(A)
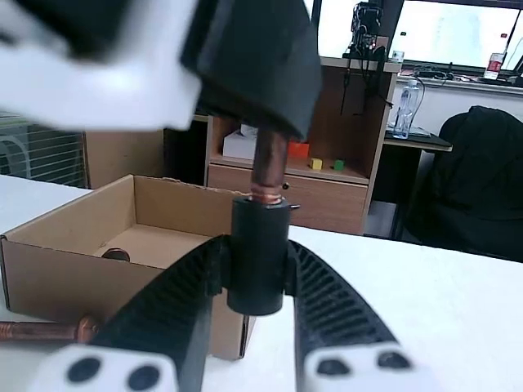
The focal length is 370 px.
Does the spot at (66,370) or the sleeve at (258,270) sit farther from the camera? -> sleeve at (258,270)
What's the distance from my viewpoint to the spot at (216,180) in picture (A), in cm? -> 119.9
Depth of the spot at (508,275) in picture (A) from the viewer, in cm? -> 36.2
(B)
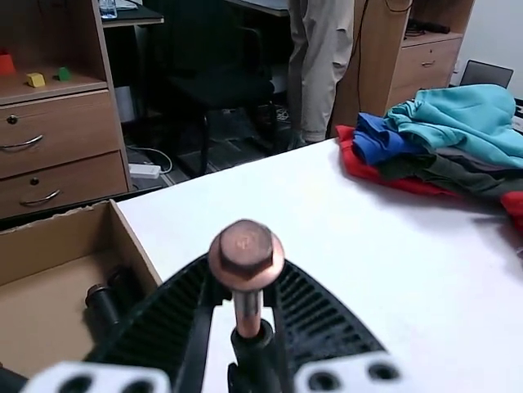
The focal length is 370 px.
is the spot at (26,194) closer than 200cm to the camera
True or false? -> true
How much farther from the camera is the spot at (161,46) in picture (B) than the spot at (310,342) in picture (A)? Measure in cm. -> 167.5
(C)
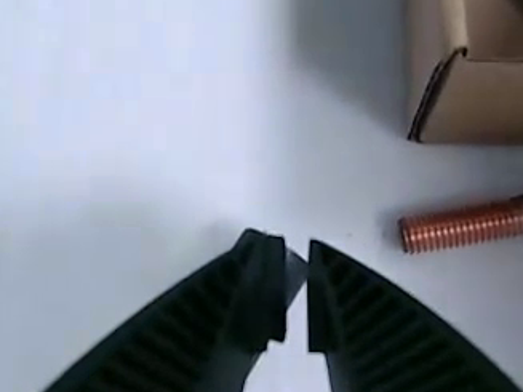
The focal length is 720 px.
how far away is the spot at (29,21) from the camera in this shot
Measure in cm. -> 19.8
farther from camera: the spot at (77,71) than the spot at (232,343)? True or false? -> true
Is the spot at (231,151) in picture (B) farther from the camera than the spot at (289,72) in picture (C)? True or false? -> true
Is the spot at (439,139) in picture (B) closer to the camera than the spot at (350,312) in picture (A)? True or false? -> false
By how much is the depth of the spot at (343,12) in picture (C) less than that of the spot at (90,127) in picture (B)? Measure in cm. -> 88.8
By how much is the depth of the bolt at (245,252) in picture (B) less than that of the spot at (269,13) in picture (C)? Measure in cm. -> 8.6
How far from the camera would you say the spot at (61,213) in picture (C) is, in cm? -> 18.2
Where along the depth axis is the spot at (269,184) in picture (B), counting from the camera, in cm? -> 45.6
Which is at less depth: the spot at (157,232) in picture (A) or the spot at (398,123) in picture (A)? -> spot at (157,232) in picture (A)
